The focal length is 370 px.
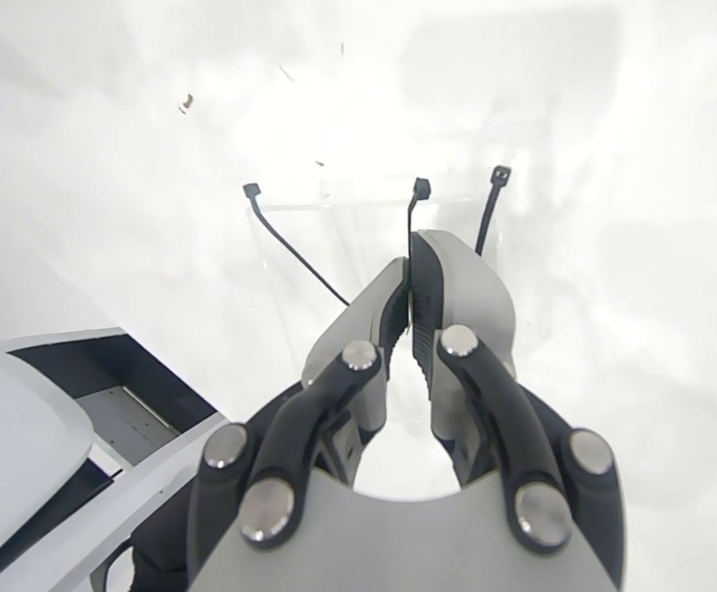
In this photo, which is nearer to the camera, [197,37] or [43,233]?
[197,37]

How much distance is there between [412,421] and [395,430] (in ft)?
0.050

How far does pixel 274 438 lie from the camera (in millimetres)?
75

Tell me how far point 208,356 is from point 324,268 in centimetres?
13.6

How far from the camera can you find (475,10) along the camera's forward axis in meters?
0.103

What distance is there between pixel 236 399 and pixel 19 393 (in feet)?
0.645

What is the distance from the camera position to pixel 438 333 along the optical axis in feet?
0.288

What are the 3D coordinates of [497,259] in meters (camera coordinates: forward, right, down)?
(0.141, 0.057, -0.015)

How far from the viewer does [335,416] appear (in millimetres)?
81

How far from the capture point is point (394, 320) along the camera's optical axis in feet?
0.346

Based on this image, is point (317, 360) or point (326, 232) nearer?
point (317, 360)

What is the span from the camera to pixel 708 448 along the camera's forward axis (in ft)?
0.444

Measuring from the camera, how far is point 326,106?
14.4cm

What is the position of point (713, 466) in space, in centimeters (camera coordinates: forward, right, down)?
(13.8, 14.5, 6.9)

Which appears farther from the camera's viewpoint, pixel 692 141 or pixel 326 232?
pixel 326 232

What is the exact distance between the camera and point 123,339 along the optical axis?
0.600m

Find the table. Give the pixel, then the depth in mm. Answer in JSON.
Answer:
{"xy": [671, 95], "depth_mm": 90}

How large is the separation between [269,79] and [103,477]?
0.400 meters
